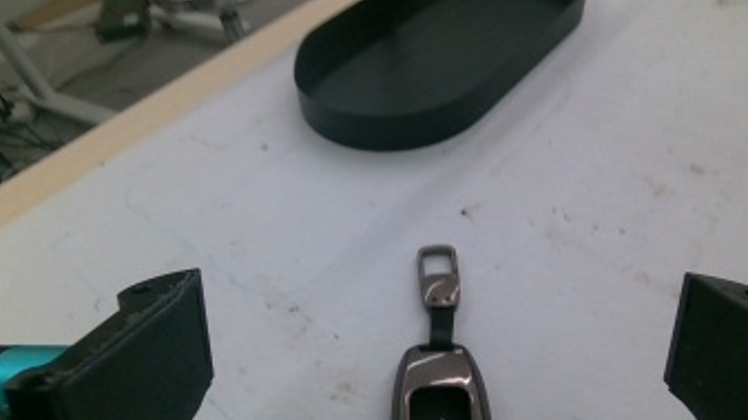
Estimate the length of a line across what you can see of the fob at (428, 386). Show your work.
Real size ~ 3.8 cm
Endpoints: (395, 386), (483, 386)
Size in the image = 483 - 395 = 88 px
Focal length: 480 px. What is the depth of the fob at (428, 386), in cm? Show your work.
Distance from the camera = focal length * real size / size in the image = 480 * 3.8 / 88 = 20.7 cm
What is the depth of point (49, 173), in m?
0.379
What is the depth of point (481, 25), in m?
0.435
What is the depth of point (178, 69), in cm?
170.7
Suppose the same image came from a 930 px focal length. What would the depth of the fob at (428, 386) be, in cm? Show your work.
Distance from the camera = focal length * real size / size in the image = 930 * 3.8 / 88 = 40.2 cm
